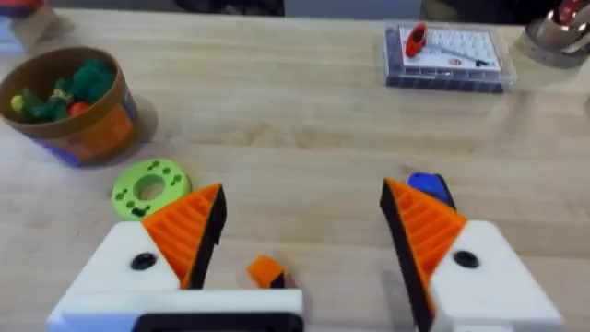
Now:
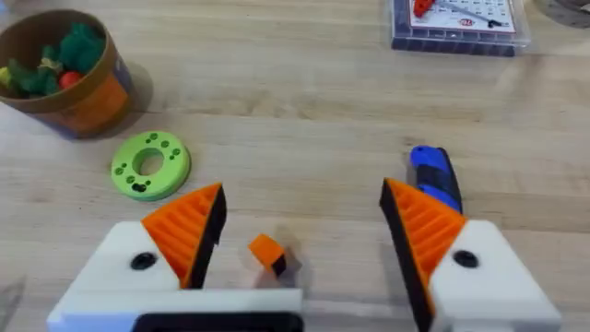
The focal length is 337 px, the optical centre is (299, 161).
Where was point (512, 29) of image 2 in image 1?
[498, 68]
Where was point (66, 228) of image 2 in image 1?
[61, 254]
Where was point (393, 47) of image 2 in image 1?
[387, 84]
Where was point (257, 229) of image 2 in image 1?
[256, 253]
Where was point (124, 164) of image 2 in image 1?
[125, 190]
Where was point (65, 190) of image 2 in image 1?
[64, 216]
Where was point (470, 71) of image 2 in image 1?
[462, 106]
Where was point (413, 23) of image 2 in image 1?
[405, 63]
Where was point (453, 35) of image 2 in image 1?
[443, 73]
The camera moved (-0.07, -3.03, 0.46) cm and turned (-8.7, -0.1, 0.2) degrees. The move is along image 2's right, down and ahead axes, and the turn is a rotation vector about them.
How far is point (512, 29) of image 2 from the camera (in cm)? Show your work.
Match in image 1: (498, 68)
Lens distortion: small
Without the rotation = (498, 68) rotated by (8.7, 0.1, -0.2) degrees = (510, 9)
Disparity in y = 9 - 29 = -20 px
Pixels from centre = 9 - 161 = -152 px
Depth = (focal length × move down - pixels from centre × move ahead) / disparity = (337 × (-3.03) - (-152) × 0.46) / (-20) = (-1021.11 - (-69.92)) / (-20) = -951.19 / (-20) = 47.6 cm
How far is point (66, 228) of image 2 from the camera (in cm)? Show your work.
Match in image 1: (61, 254)
Lens distortion: small
Without the rotation = (61, 254) rotated by (8.7, 0.1, -0.2) degrees = (69, 201)
Disparity in y = 201 - 228 = -27 px
Pixels from centre = 201 - 161 = 40 px
Depth = (focal length × move down - pixels from centre × move ahead) / disparity = (337 × (-3.03) - 40 × 0.46) / (-27) = (-1021.11 - 18.4) / (-27) = -1039.51 / (-27) = 38.5 cm
